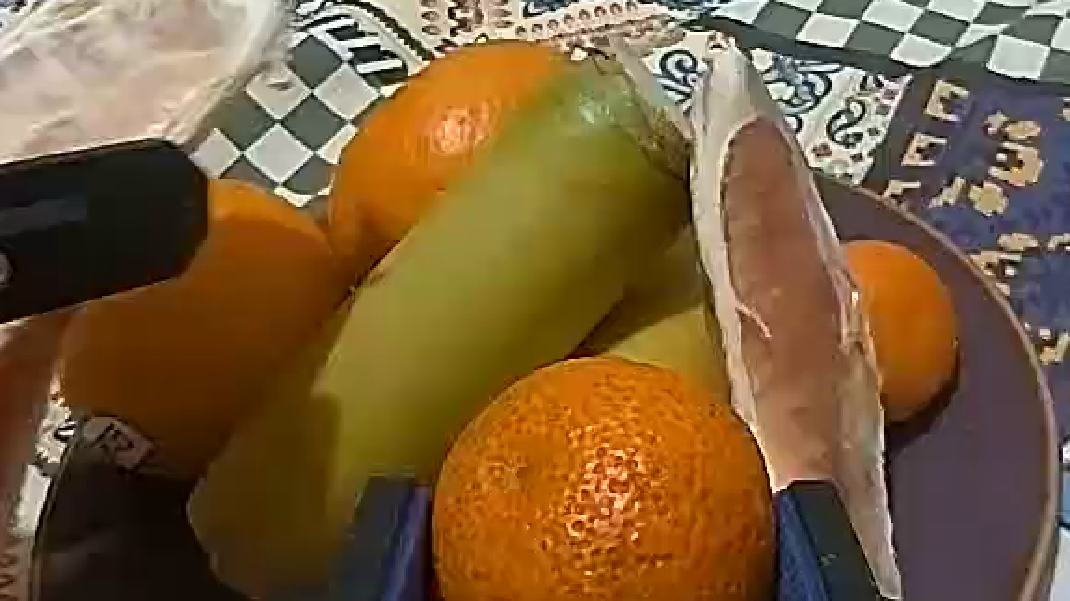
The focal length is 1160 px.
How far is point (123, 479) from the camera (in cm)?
21.9
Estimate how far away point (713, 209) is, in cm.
16.6
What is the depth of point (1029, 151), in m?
0.265
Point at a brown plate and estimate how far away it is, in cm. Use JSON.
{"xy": [996, 473], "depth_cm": 18.6}
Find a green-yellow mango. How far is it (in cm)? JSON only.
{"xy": [477, 326], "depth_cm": 18.3}
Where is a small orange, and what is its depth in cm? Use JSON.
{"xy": [905, 326], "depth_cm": 19.9}
